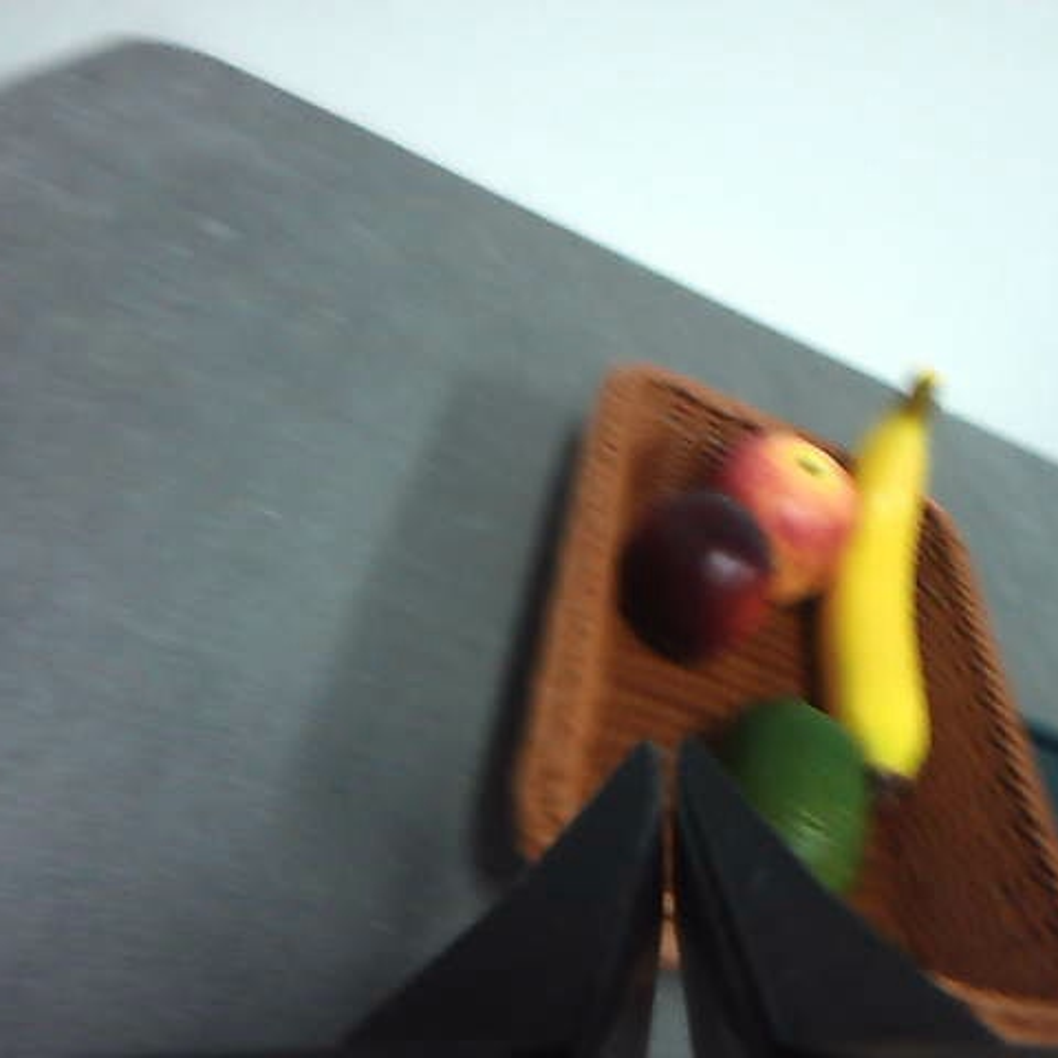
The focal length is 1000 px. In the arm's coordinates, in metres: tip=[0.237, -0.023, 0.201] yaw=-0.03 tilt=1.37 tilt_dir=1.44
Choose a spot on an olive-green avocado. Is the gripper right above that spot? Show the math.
Olive-green avocado: pixel (803, 783)
Where the gripper would land: below the picture
Offset right in the picture ~ 0.101 m
Offset up in the picture ~ 0.132 m
Picture right, in the arm's axes = (cos(yaw), sin(yaw)) = (cos(-0.03), sin(-0.03)) = (1.000, -0.030)
Picture up, in the arm's axes = (-sin(yaw), cos(yaw)) = (0.030, 1.000)
Move = offset right * picture right + offset up * picture up = 0.101 * (1.000, -0.030) + 0.132 * (0.030, 1.000) = (0.105, 0.129) m
New position = tip + move = (0.237, -0.023) + (0.105, 0.129) = (0.342, 0.106) m
Distance to move = sqrt(0.105**2 + 0.129**2) = 0.166 m
Lined up (within 0.02 m)? 0.166 >= 0.02, so no
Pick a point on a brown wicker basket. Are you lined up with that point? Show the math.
Brown wicker basket: pixel (984, 880)
Where the gripper would land: below the picture
Offset right in the picture ~ 0.187 m
Offset up in the picture ~ 0.140 m
Picture right, in the arm's axes = (cos(yaw), sin(yaw)) = (cos(-0.03), sin(-0.03)) = (1.000, -0.030)
Picture up, in the arm's axes = (-sin(yaw), cos(yaw)) = (0.030, 1.000)
Move = offset right * picture right + offset up * picture up = 0.187 * (1.000, -0.030) + 0.140 * (0.030, 1.000) = (0.191, 0.134) m
New position = tip + move = (0.237, -0.023) + (0.191, 0.134) = (0.428, 0.111) m
Distance to move = sqrt(0.191**2 + 0.134**2) = 0.233 m
Lined up (within 0.02 m)? 0.233 >= 0.02, so no
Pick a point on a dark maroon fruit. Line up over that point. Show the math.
Dark maroon fruit: pixel (693, 571)
Where the gripper would land: below the picture
Offset right in the picture ~ 0.062 m
Offset up in the picture ~ 0.218 m
Picture right, in the arm's axes = (cos(yaw), sin(yaw)) = (cos(-0.03), sin(-0.03)) = (1.000, -0.030)
Picture up, in the arm's axes = (-sin(yaw), cos(yaw)) = (0.030, 1.000)
Move = offset right * picture right + offset up * picture up = 0.062 * (1.000, -0.030) + 0.218 * (0.030, 1.000) = (0.069, 0.216) m
New position = tip + move = (0.237, -0.023) + (0.069, 0.216) = (0.306, 0.193) m
Distance to move = sqrt(0.069**2 + 0.216**2) = 0.227 m
Already lined up (within 0.02 m)? 0.227 >= 0.02, so no
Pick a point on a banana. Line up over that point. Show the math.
Banana: pixel (882, 591)
Where the gripper would land: below the picture
Offset right in the picture ~ 0.156 m
Offset up in the picture ~ 0.260 m
Picture right, in the arm's axes = (cos(yaw), sin(yaw)) = (cos(-0.03), sin(-0.03)) = (1.000, -0.030)
Picture up, in the arm's axes = (-sin(yaw), cos(yaw)) = (0.030, 1.000)
Move = offset right * picture right + offset up * picture up = 0.156 * (1.000, -0.030) + 0.260 * (0.030, 1.000) = (0.164, 0.255) m
New position = tip + move = (0.237, -0.023) + (0.164, 0.255) = (0.401, 0.232) m
Distance to move = sqrt(0.164**2 + 0.255**2) = 0.303 m
Already lined up (within 0.02 m)? 0.303 >= 0.02, so no
